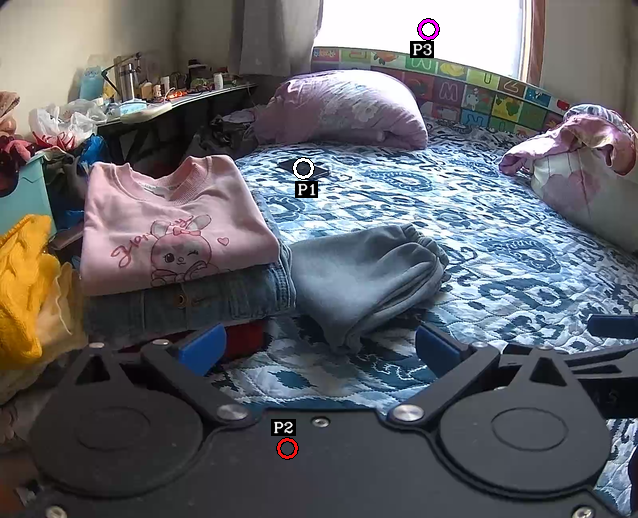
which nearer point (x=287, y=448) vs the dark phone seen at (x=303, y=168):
point (x=287, y=448)
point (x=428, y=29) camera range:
1189 mm
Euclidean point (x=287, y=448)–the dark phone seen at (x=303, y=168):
874 mm
